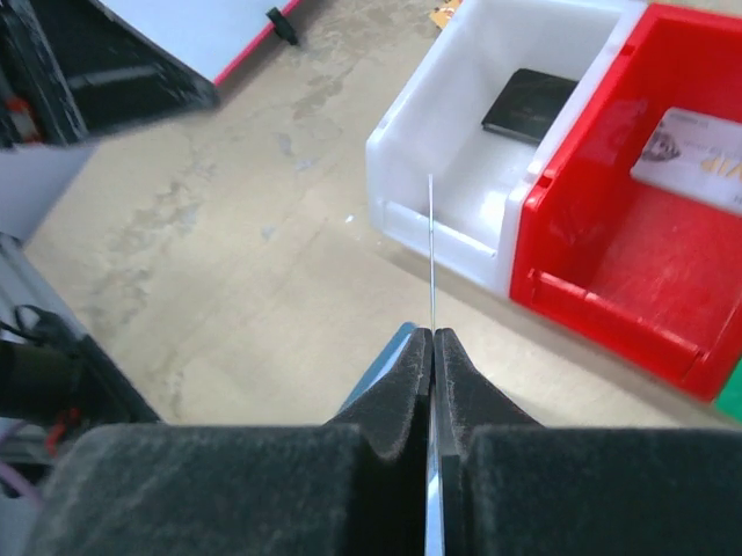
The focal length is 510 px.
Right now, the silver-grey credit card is 254 millimetres from the gripper tips.
